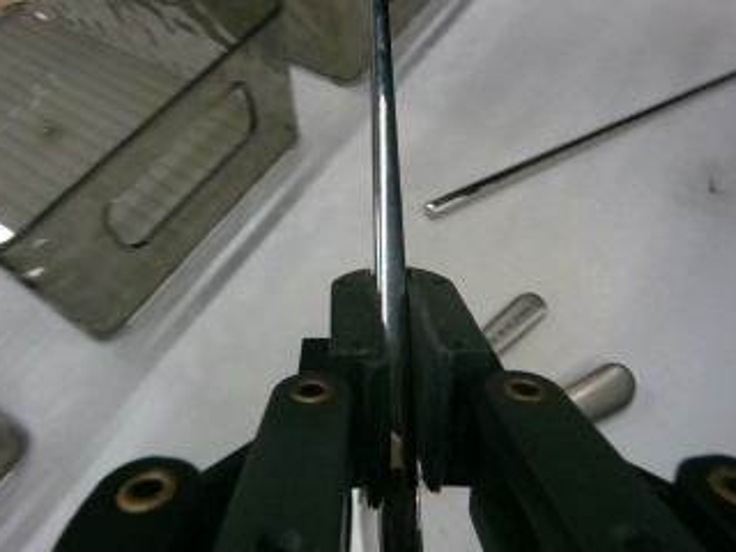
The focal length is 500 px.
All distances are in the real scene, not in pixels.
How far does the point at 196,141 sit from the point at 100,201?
48mm

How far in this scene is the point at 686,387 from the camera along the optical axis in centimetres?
20.2

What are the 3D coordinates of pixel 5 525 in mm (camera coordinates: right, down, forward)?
(-135, 93, 179)

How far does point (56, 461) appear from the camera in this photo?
0.624 ft

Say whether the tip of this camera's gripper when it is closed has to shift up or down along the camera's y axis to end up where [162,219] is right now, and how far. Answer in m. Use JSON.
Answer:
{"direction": "up", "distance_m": 0.031}

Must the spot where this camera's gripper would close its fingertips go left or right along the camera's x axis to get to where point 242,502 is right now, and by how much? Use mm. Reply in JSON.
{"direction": "left", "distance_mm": 18}

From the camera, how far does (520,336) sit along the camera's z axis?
214 millimetres

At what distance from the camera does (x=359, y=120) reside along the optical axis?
28.1 centimetres

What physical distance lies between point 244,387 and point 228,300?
4.3 centimetres

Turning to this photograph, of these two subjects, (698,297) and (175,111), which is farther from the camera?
(698,297)

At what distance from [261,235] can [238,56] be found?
82mm

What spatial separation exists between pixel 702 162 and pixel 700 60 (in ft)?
0.268

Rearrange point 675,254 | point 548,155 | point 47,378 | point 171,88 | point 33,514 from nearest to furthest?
point 33,514 < point 47,378 < point 675,254 < point 548,155 < point 171,88

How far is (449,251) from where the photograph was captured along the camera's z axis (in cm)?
23.6

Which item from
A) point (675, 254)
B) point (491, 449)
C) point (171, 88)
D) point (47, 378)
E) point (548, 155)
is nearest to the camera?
point (491, 449)

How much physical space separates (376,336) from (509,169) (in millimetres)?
199

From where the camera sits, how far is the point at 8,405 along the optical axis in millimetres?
202

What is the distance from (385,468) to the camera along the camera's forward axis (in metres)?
0.078

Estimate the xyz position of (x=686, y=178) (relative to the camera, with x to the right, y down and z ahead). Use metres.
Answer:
(0.159, -0.049, 0.255)

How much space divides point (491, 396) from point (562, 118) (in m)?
0.250

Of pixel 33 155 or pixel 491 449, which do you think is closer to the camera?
pixel 491 449

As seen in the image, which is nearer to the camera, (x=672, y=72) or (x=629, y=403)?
(x=629, y=403)

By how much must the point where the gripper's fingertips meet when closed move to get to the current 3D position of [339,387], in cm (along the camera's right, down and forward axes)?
(-0.9, 0.8, -4.3)

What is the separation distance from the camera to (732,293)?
0.223 m

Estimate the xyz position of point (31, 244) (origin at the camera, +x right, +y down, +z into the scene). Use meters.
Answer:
(-0.109, -0.010, 0.155)

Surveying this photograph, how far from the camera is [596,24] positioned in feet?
1.042

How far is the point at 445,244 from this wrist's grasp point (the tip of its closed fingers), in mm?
130
